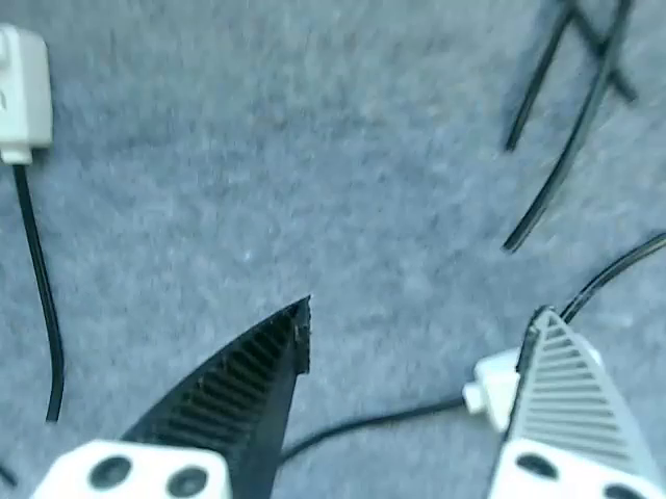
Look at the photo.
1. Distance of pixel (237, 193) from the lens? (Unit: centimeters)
20.5 centimeters.
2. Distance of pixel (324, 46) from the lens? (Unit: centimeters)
19.4 centimeters.
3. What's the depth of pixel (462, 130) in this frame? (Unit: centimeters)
19.4 centimeters.
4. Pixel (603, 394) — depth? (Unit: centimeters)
9.0 centimeters.
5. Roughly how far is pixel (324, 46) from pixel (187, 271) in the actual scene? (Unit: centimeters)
11.4 centimeters.
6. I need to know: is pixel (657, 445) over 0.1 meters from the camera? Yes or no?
Yes.
